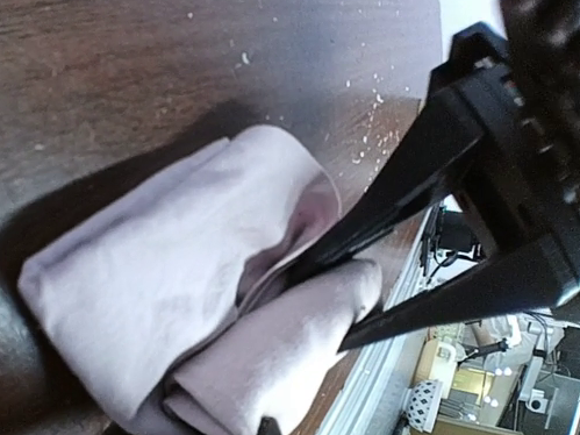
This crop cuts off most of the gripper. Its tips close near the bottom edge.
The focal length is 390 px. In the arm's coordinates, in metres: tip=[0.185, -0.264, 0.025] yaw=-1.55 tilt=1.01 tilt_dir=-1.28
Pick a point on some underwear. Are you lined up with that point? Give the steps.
Underwear: at (160, 280)
Spot straight below the gripper: (184, 406)
Gap right in the picture ≈ -0.013 m
Gap up in the picture ≈ 0.045 m
Picture right, in the arm's axes = (cos(yaw), sin(yaw)) = (cos(-1.55), sin(-1.55)) = (0.021, -1.000)
Picture up, in the arm's axes = (-sin(yaw), cos(yaw)) = (1.000, 0.021)
Move = gap right · picture right + gap up · picture up = -0.013 · (0.021, -1.000) + 0.045 · (1.000, 0.021) = (0.045, 0.014) m
New position = tip + move = (0.185, -0.264) + (0.045, 0.014) = (0.230, -0.250) m
Distance to move = √(0.045² + 0.014²) = 0.047 m
Lined up (within 0.02 m)? 0.047 ≥ 0.02, so no
